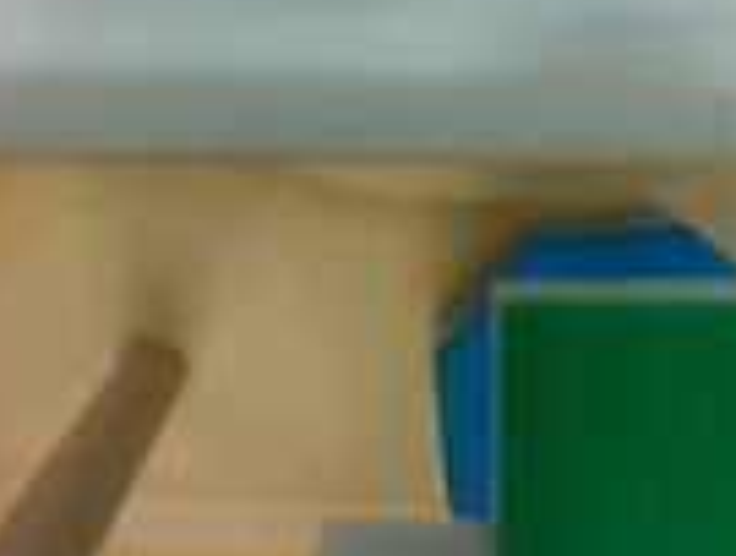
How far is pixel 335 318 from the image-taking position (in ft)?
1.130

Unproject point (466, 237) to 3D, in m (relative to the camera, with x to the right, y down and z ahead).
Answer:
(0.020, -0.008, 0.340)

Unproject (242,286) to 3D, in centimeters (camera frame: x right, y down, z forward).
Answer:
(-2.6, 0.2, 34.4)

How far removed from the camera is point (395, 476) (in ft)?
1.144

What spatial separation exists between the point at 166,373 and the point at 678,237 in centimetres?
10.4

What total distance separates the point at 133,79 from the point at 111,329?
53mm

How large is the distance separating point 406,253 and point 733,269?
2.74 inches

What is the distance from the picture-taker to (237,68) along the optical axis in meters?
0.353

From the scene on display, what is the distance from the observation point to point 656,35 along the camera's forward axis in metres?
0.350

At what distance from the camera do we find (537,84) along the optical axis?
1.156 feet

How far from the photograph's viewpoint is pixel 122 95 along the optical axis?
13.95 inches

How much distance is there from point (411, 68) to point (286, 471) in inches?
3.46

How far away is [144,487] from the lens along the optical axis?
1.158 ft

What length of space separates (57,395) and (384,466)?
6.8 centimetres

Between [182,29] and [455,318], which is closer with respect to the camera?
[455,318]

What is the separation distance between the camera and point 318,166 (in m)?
0.339

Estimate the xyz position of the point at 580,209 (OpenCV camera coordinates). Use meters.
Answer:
(0.043, -0.014, 0.338)

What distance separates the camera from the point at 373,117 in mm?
354

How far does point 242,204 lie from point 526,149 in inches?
2.43

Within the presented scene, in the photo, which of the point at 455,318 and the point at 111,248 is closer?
the point at 455,318
